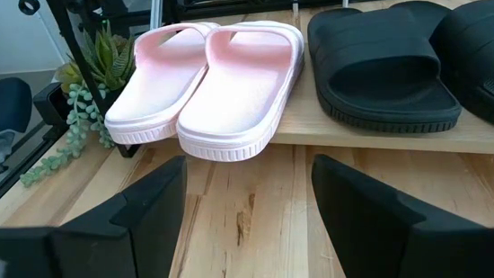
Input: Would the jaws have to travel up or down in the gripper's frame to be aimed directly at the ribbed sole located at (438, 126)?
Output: Down
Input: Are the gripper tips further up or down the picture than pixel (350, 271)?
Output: Up
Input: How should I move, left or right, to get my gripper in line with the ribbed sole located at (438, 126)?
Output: Right
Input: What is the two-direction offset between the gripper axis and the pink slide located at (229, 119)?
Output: Left by 0.3 inches / down by 1.3 inches
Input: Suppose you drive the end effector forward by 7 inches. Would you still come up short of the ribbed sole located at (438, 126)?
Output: Nope
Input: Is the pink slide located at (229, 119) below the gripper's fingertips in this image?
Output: Nope
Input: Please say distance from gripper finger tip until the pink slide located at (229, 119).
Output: 5.4 inches
